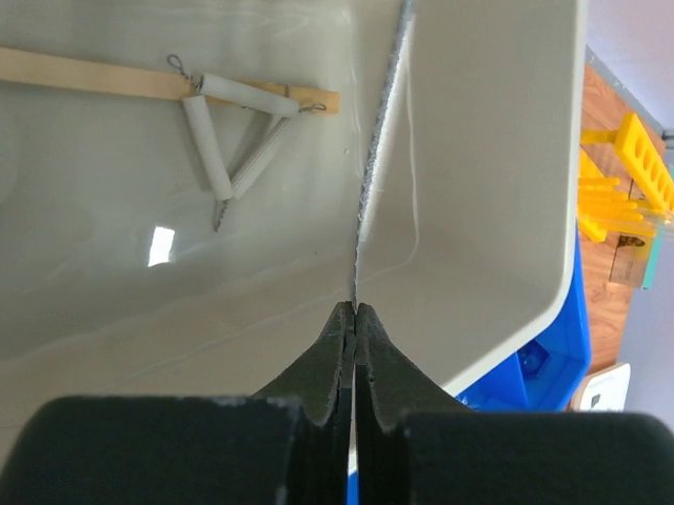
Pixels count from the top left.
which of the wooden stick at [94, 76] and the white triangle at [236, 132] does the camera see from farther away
The white triangle.
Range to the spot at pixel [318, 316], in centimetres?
Approx. 25.4 centimetres.
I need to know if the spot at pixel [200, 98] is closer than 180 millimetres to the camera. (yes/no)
No.
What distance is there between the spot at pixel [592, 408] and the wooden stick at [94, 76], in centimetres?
Approx. 82.5 centimetres.
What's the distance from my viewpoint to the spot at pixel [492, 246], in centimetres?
Approx. 27.4 centimetres.
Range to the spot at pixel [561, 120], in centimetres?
Approx. 22.7 centimetres.
